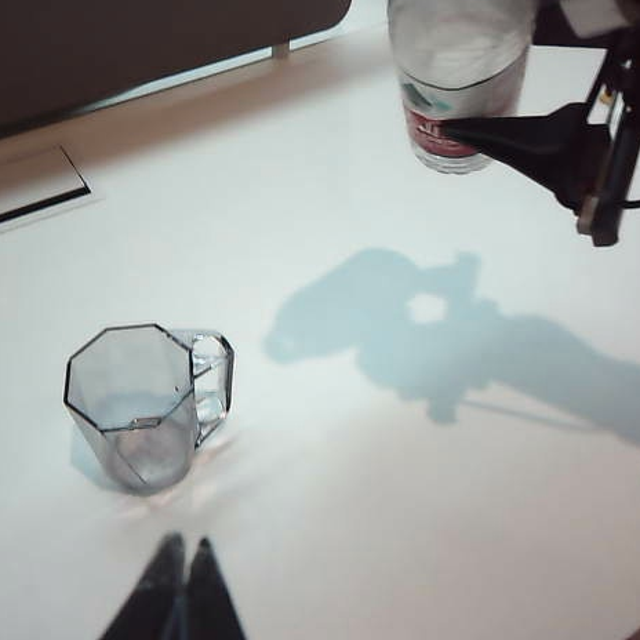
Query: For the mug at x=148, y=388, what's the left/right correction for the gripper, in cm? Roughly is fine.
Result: 7 cm left
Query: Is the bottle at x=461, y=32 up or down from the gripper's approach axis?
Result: up
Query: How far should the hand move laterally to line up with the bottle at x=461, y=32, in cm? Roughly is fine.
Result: 10 cm right
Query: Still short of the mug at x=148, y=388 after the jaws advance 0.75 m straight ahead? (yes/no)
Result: no
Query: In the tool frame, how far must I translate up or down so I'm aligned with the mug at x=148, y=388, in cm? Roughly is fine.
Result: 19 cm down
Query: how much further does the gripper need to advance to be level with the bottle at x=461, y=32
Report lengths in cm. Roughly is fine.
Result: 25 cm
